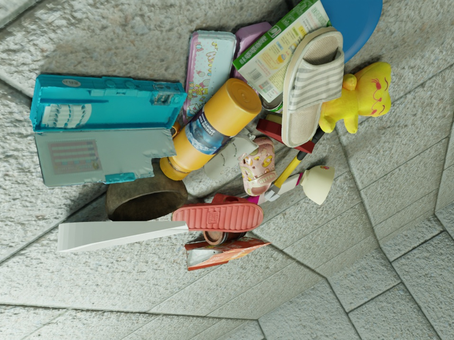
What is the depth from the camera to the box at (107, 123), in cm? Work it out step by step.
Opposite edges: (29, 115), (178, 115)
Physical size across the view: about 23.7 cm
Size in the image = 178 - 29 = 149 px
Focal length: about 430 px
Depth = focal length * physical size / size in the image = 430 * 23.7 / 149 = 68.4 cm
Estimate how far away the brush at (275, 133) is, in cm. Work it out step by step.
Opposite edges: (259, 119), (314, 146)
Physical size across the view: about 13.7 cm
Size in the image = sqrt((314 - 259)^2 + (146 - 119)^2) = 61 px
Depth = focal length * physical size / size in the image = 430 * 13.7 / 61 = 96.6 cm
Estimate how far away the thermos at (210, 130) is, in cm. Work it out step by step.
Opposite edges: (165, 175), (252, 88)
Physical size across the view: about 22.3 cm
Size in the image = sqrt((252 - 165)^2 + (175 - 88)^2) = 123 px
Depth = focal length * physical size / size in the image = 430 * 22.3 / 123 = 78.0 cm
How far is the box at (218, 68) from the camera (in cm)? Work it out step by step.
Opposite edges: (268, 22), (183, 124)
Physical size across the view: about 23.4 cm
Size in the image = sqrt((268 - 183)^2 + (124 - 22)^2) = 133 px
Depth = focal length * physical size / size in the image = 430 * 23.4 / 133 = 75.7 cm
